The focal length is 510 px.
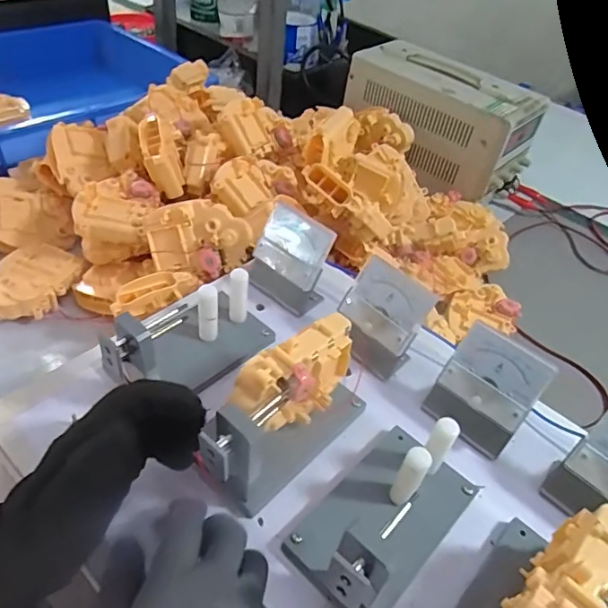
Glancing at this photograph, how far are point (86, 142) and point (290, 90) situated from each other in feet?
1.266

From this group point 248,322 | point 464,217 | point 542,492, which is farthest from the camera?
point 464,217

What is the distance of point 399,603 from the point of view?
0.964 ft

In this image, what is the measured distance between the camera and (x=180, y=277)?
473 mm

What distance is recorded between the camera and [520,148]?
0.721 m

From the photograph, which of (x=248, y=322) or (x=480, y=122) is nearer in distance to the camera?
(x=248, y=322)

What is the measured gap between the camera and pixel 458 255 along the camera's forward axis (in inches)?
24.80

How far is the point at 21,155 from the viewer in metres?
0.636

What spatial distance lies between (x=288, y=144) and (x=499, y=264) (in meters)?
0.292

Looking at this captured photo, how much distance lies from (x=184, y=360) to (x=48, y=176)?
0.322 metres

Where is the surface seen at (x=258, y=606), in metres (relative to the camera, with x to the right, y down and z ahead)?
(-0.023, 0.152, 0.255)

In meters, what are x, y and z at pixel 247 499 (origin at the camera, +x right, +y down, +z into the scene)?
(-0.036, 0.122, 0.319)

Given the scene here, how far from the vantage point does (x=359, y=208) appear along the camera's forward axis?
501mm

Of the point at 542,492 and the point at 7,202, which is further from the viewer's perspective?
the point at 7,202

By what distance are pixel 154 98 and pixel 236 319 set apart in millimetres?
332

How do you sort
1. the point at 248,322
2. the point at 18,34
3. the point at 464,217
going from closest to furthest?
1. the point at 248,322
2. the point at 464,217
3. the point at 18,34

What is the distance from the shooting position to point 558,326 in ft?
2.849

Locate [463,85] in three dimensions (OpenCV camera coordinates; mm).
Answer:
(215, -294, 687)

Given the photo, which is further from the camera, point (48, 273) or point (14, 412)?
point (48, 273)

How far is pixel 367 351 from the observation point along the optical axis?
0.421 m

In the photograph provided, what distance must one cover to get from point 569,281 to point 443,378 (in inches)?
23.70

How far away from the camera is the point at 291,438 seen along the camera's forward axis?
360 mm

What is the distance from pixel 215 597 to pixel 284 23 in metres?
0.795
